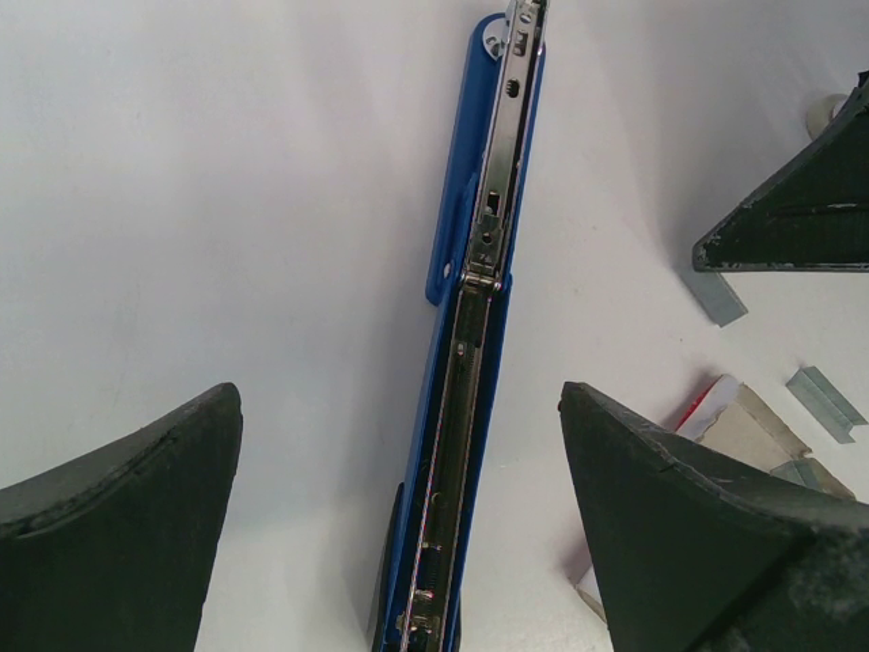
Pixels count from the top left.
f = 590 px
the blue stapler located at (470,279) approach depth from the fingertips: 7.1 centimeters
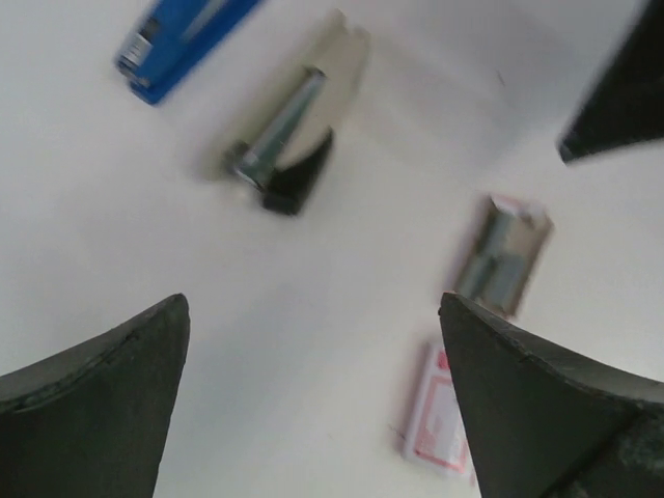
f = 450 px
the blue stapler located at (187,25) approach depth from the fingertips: 25.2 centimeters
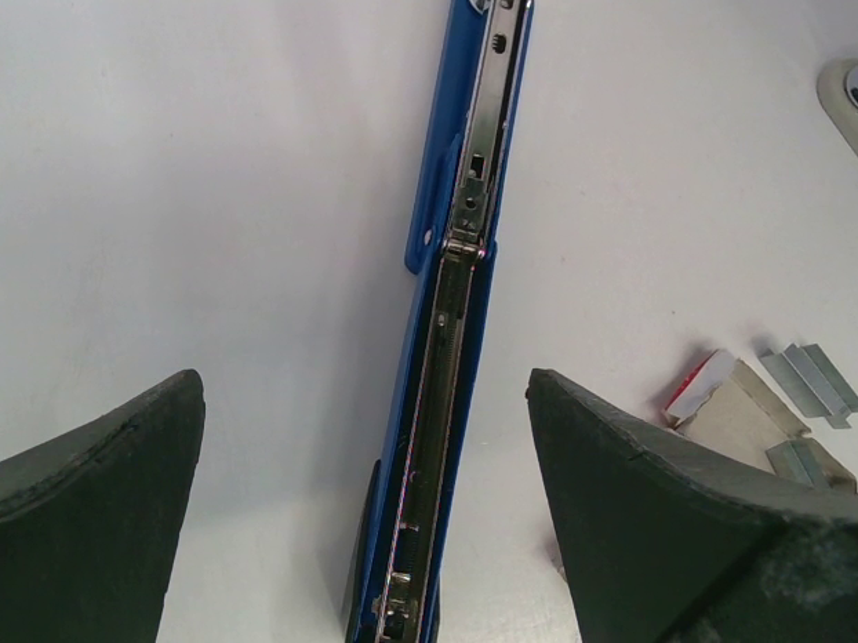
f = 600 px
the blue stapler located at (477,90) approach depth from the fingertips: 12.8 centimeters
